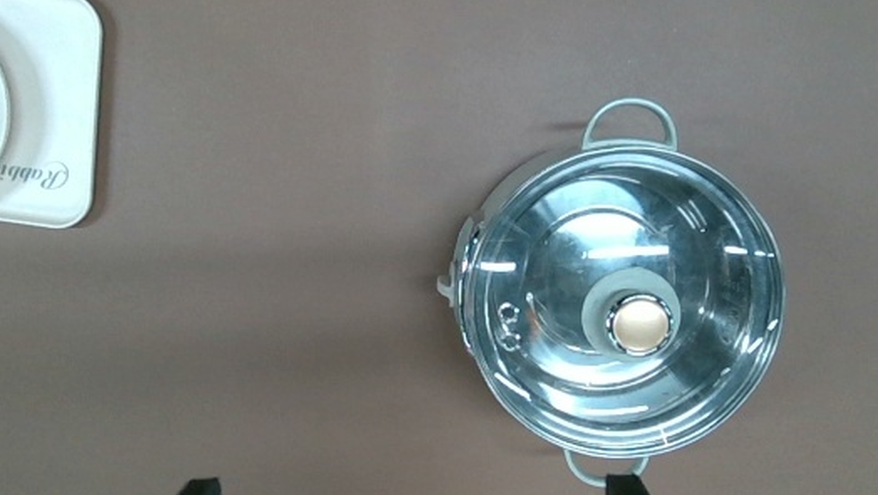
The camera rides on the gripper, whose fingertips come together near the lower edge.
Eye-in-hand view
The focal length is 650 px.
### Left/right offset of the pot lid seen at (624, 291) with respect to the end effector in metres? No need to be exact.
About 0.13 m to the right.

